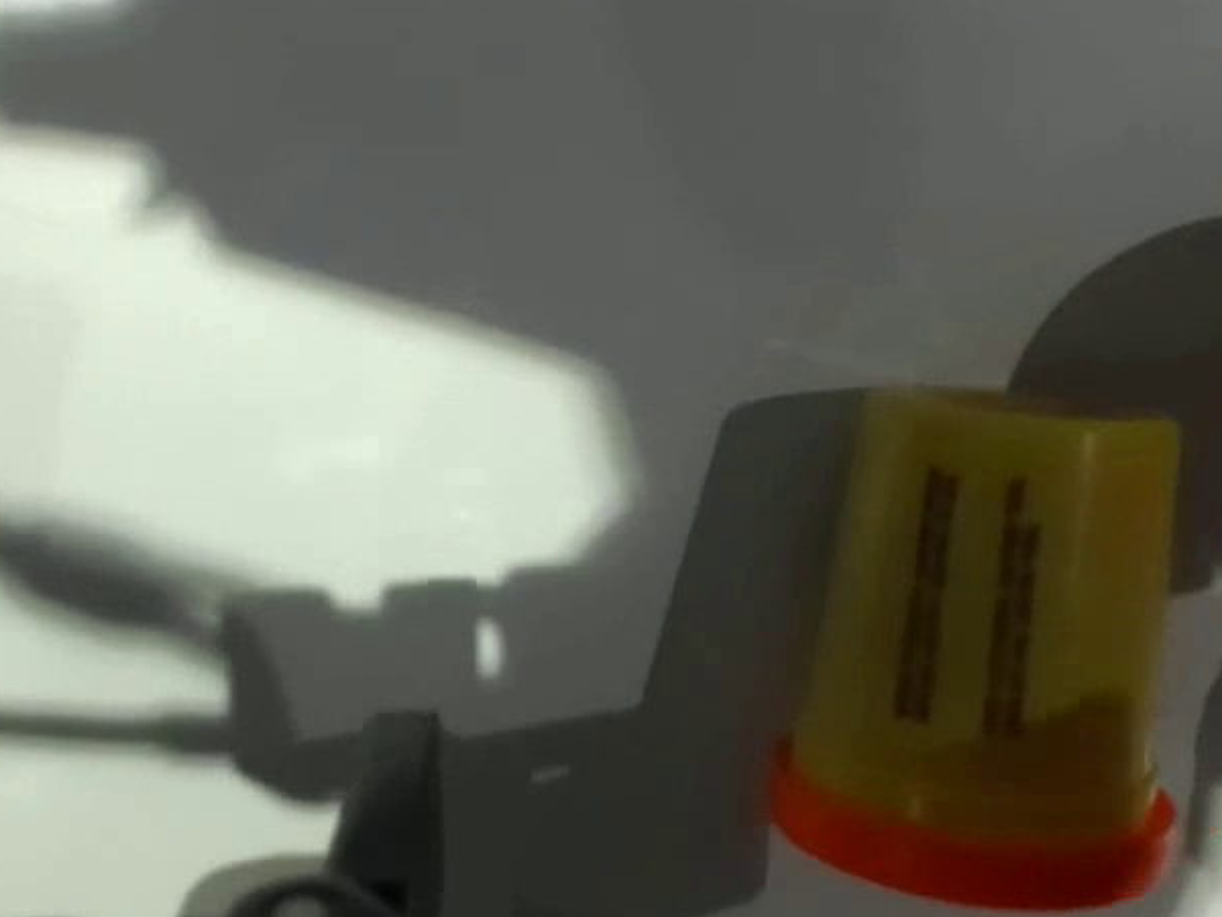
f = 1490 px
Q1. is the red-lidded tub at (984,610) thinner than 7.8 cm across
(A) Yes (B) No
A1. A

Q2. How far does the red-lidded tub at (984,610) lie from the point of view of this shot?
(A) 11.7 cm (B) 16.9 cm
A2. B

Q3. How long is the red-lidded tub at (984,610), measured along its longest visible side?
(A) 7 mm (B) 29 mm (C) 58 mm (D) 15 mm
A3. C

